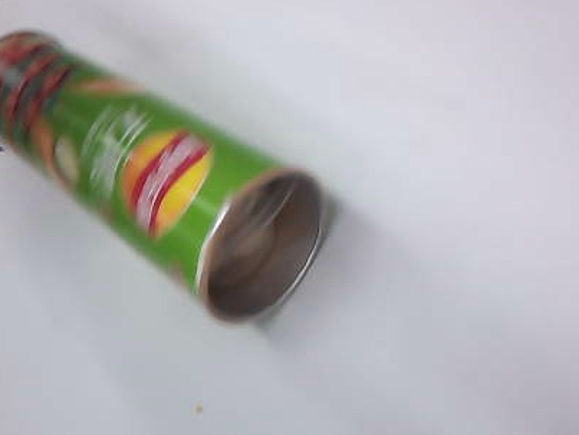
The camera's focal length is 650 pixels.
Of the point at <283, 45> and the point at <388, 322>, which is a longer way from the camera? -> The point at <283, 45>
How far is the point at <278, 237> to the point at <239, 191>? Give it in centimetres. -> Roughly 6.3 centimetres
What's farther from the viewpoint: the point at <249, 286> or the point at <240, 122>? -> The point at <240, 122>
